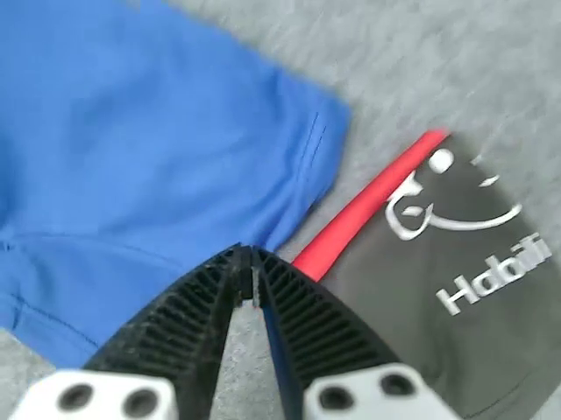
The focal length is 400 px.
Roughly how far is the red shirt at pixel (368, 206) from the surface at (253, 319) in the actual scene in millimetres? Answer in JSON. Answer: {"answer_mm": 105}
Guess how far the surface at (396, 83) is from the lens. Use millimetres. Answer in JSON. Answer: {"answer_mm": 236}
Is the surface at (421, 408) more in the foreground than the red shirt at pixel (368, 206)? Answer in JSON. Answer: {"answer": true}
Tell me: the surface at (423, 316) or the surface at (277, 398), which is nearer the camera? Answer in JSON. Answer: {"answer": "surface at (423, 316)"}
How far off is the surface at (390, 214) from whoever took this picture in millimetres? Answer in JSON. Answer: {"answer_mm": 226}
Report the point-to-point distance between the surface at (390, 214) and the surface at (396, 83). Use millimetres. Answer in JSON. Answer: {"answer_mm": 78}
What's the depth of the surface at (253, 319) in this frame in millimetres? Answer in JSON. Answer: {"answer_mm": 260}
